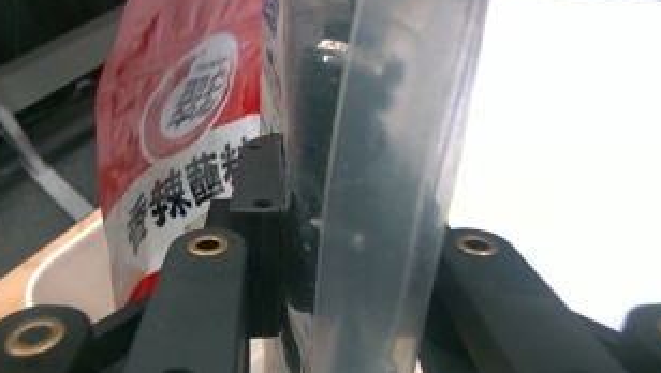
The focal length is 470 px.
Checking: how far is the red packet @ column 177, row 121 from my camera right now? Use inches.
8.6 in.
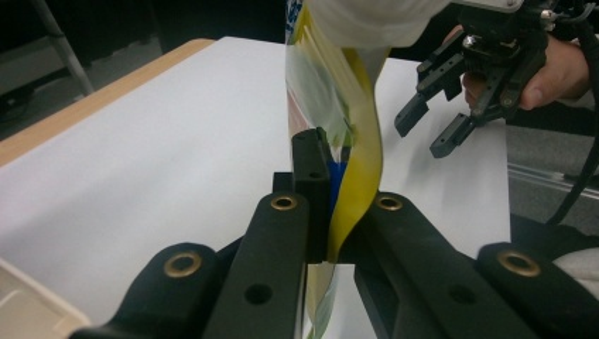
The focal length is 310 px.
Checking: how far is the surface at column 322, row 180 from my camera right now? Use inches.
3.3 in.
